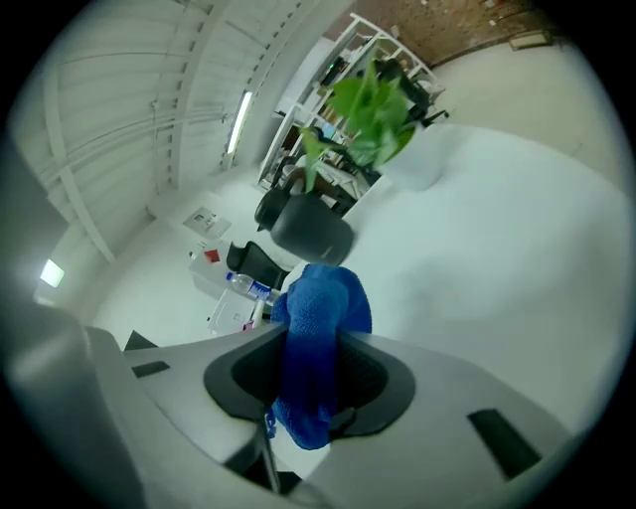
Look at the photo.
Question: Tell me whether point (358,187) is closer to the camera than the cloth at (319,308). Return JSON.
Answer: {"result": false}

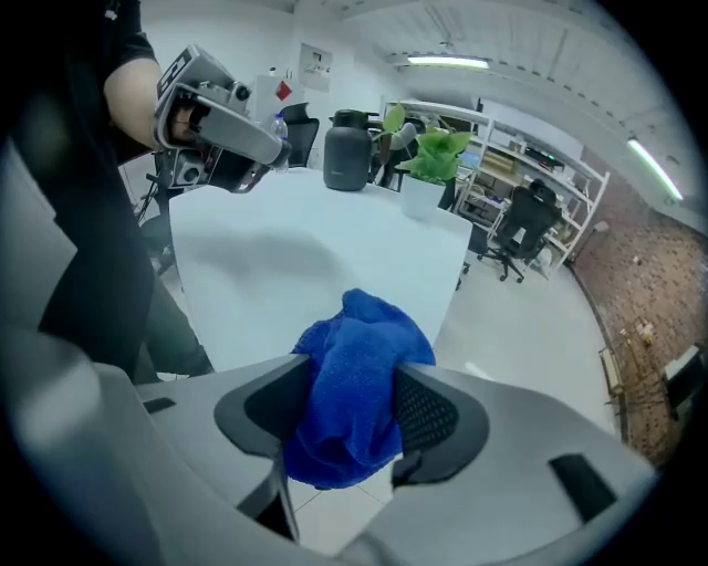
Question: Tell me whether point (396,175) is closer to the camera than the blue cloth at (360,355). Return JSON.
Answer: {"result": false}

